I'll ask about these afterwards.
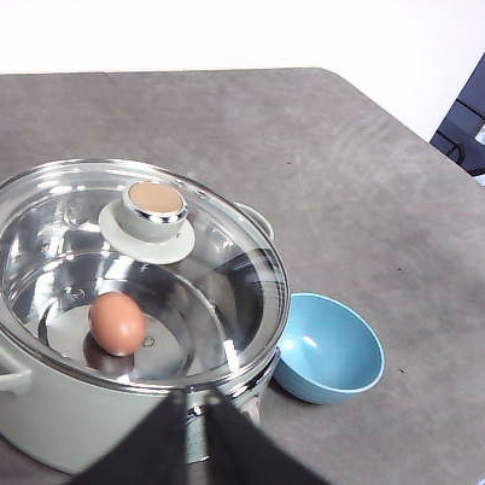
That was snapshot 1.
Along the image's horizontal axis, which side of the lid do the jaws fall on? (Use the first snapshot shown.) Right.
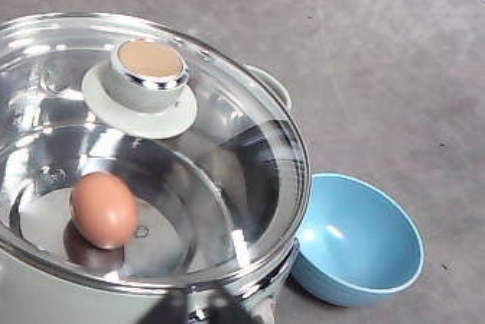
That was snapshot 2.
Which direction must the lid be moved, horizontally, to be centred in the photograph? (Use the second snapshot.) Right.
